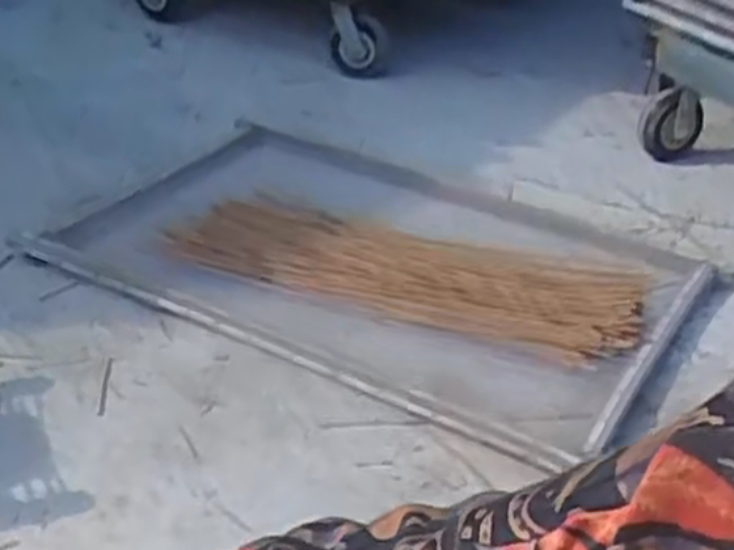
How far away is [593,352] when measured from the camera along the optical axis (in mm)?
1344

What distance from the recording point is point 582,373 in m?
1.310

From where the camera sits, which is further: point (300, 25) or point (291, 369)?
point (300, 25)

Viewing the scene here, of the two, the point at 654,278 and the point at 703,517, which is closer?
the point at 703,517

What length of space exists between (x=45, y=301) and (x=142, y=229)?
0.632 feet

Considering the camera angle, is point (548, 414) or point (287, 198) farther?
point (287, 198)

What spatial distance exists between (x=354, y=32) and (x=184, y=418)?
132.3cm

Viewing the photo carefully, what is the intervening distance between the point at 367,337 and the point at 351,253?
0.192 meters

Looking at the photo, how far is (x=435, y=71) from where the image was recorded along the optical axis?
2.294m

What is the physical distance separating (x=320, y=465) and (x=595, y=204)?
78.6 cm

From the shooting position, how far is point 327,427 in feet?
4.059

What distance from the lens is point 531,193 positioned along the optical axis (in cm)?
182.4

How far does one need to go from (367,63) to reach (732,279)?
1.110 meters

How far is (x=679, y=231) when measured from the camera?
1.707m

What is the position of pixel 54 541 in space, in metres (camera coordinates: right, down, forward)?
(-0.319, 0.272, 1.086)

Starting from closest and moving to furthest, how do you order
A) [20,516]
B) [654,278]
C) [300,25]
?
[20,516], [654,278], [300,25]

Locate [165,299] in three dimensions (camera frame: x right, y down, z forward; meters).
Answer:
(-0.271, 0.033, 1.428)

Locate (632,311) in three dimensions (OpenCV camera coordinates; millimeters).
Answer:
(364, 49, 1422)

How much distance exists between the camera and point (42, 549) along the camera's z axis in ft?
3.527

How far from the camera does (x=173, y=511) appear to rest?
1128 millimetres

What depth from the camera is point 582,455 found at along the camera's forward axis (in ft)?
3.987

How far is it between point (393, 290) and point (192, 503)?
444 millimetres

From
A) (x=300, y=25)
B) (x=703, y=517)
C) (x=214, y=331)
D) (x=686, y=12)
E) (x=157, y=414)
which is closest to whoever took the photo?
(x=703, y=517)
